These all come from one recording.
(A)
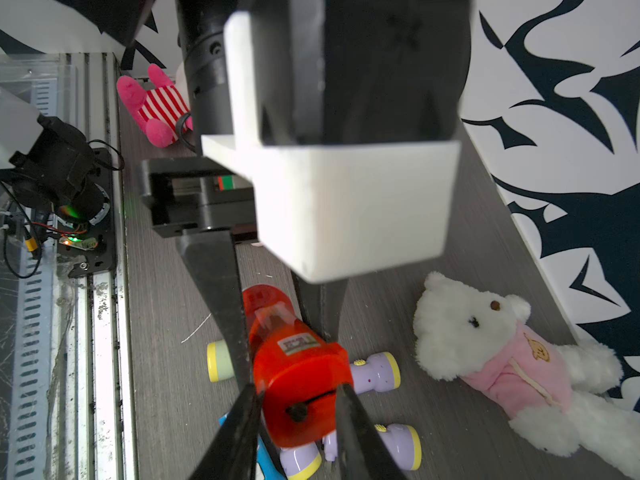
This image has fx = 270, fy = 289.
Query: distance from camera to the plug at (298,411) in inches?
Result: 3.9 inches.
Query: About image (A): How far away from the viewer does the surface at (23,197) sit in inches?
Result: 11.3 inches.
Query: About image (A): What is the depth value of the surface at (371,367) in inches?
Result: 14.5 inches.
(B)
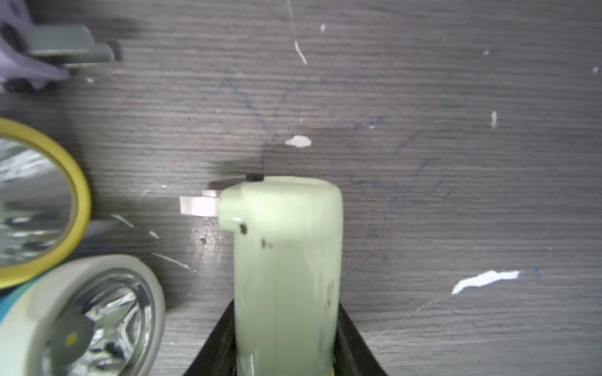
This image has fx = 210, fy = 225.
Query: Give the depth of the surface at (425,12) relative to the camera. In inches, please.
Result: 3.0 inches.
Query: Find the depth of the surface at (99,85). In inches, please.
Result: 2.9 inches.
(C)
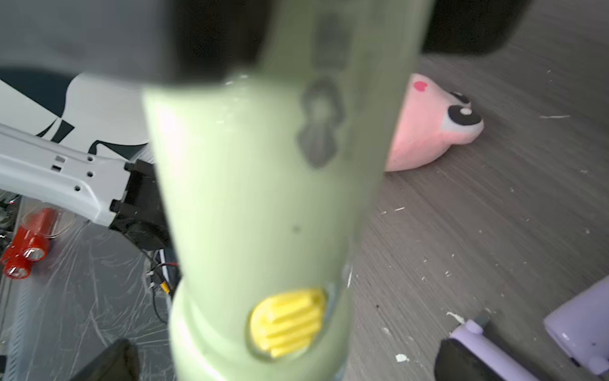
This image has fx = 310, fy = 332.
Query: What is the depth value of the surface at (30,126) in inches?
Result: 22.0 inches.
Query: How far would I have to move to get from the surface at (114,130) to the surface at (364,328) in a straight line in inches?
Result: 24.3 inches.
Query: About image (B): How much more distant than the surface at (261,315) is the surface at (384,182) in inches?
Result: 0.9 inches.
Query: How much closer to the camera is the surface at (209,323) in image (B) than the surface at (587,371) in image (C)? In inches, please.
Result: 5.5 inches.
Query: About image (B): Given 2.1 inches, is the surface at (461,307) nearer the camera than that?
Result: No.
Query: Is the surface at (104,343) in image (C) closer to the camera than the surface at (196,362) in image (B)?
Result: No.
